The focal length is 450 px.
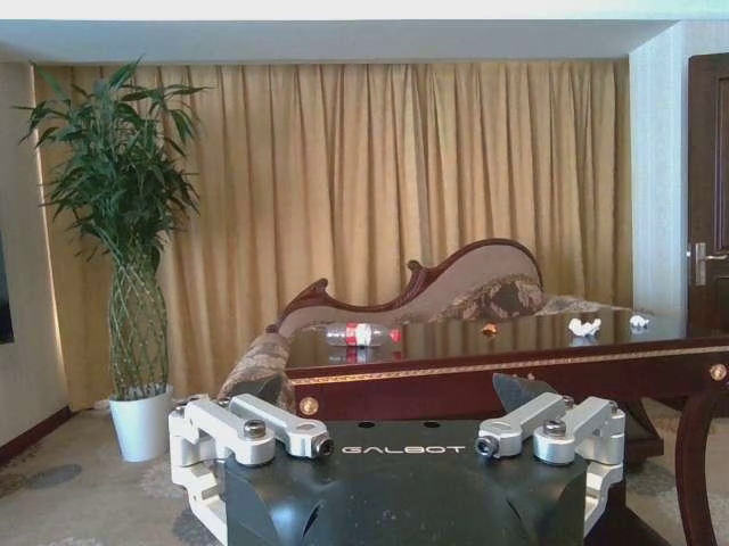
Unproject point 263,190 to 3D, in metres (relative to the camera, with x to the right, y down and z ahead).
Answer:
(-0.712, -0.616, 3.127)

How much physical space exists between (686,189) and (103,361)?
151.64 inches

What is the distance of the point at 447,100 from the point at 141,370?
2.683 metres

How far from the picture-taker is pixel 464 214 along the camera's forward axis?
10.904ft

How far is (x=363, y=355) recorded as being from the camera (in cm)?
116.3

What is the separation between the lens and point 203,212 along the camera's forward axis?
3.086 metres

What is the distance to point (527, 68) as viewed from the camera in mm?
3297

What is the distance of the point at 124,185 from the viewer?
2.269 m

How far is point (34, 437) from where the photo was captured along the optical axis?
8.805 ft

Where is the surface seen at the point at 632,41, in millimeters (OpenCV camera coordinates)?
(1680, -1497, 2802)

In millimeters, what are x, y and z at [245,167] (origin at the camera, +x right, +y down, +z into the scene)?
(-833, -769, 3100)

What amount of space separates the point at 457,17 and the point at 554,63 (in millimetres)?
1319

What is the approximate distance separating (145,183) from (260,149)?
3.133 feet

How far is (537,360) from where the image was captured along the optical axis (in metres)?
1.133

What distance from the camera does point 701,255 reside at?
249.8 cm

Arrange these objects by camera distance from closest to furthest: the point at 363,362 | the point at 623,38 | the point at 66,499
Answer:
the point at 363,362 < the point at 66,499 < the point at 623,38

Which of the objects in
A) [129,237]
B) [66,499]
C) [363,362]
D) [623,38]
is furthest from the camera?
[623,38]

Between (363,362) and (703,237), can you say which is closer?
(363,362)

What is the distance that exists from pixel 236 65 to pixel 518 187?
2.185 meters

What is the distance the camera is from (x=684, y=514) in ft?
4.230

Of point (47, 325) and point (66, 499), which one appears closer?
point (66, 499)

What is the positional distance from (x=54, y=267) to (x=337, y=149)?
208.0cm

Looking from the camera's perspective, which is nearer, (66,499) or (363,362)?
(363,362)
